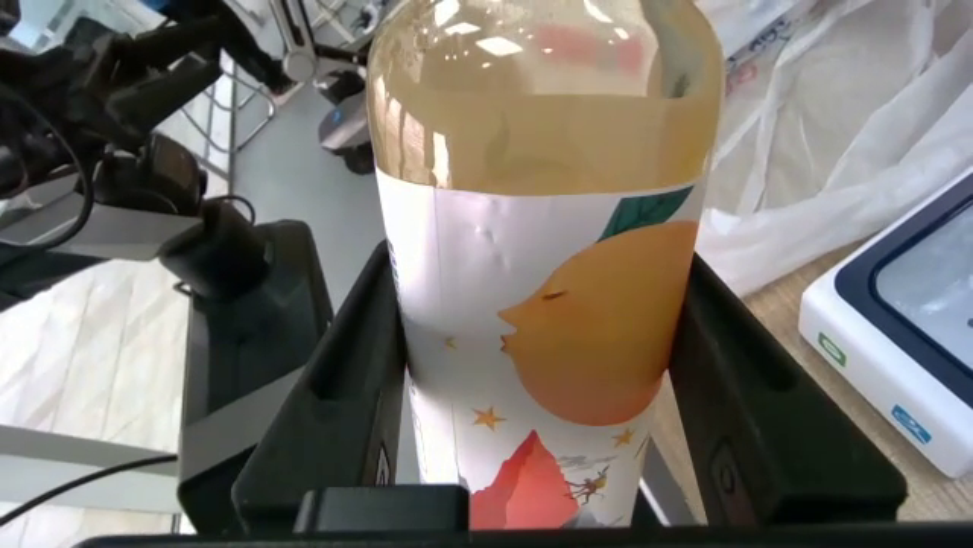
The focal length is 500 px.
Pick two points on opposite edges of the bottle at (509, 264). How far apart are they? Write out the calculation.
Real span ≈ 5.2 cm
Edge pixels: (394, 264), (689, 264)
Span in the image = 689 - 394 = 295 px
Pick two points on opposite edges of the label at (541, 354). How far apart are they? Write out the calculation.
Real span ≈ 5.0 cm
Edge pixels: (409, 350), (668, 359)
Span in the image = √((668 - 409)² + (359 - 350)²) = 259 px
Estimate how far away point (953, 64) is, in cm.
30.7
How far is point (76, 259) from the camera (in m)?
0.40
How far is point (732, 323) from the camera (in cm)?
9.0
